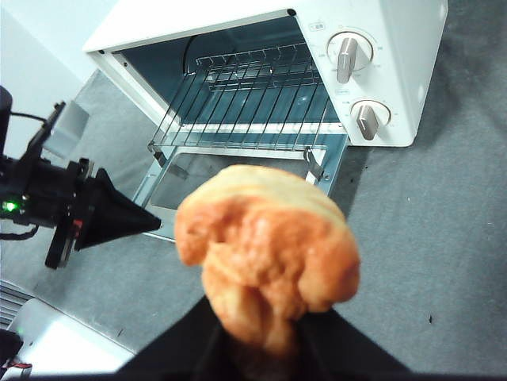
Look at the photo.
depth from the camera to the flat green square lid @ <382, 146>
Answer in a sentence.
I can't see the flat green square lid here.
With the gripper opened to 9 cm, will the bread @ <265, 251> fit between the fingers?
Yes.
